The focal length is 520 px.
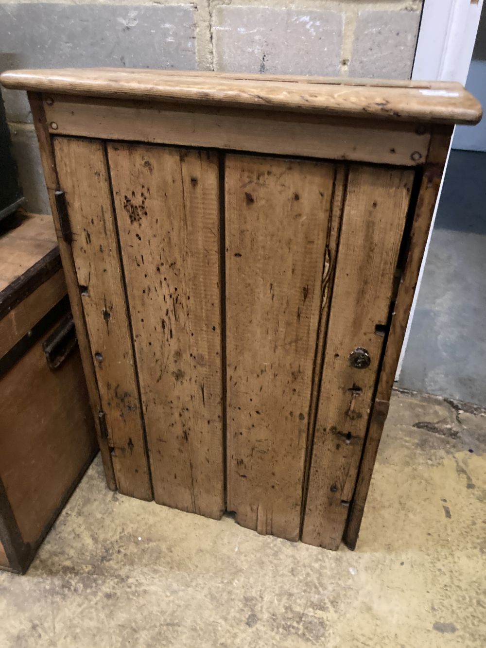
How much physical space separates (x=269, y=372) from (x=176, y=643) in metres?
0.57

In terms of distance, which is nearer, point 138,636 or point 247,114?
point 247,114

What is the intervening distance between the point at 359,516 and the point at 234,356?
465mm

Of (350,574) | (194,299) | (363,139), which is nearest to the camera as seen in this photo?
(363,139)

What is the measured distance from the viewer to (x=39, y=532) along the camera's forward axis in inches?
45.8

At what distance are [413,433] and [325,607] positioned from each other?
0.57 meters

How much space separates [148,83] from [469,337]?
153cm

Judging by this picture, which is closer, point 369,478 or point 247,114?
point 247,114

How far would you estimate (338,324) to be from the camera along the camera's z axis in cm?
88

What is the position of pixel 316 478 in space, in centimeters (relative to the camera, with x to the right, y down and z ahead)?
(15, 32, 108)

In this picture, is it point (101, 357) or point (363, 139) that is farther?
point (101, 357)

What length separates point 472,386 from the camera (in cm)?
164

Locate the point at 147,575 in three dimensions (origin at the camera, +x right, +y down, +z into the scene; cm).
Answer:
(-21, 55, 113)

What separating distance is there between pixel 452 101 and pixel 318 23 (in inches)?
17.4

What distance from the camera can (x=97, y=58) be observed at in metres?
1.11

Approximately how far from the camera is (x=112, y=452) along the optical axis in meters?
1.22

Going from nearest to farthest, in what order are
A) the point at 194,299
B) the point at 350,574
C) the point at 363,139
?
the point at 363,139 → the point at 194,299 → the point at 350,574

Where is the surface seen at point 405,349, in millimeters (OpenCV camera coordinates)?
(524, 81, 1668)

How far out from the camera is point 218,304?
3.03 ft

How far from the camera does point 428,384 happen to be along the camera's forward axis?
1646 mm

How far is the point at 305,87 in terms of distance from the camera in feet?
2.36

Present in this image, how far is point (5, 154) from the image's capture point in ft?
3.77

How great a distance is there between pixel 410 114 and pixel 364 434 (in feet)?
1.92
